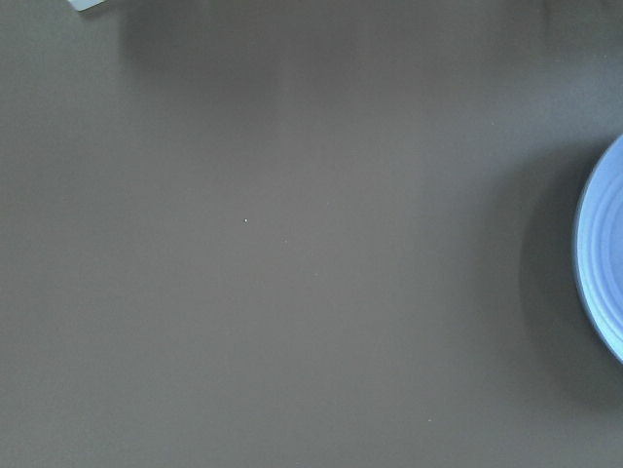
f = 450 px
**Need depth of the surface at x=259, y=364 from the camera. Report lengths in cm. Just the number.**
33.2

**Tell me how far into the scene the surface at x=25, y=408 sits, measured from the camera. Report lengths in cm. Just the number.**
32.3

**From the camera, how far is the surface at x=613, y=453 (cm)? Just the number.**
34.0

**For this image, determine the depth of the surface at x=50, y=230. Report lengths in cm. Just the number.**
33.0

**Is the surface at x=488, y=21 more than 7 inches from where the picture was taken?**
Yes.

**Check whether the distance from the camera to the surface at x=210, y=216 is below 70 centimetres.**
Yes.

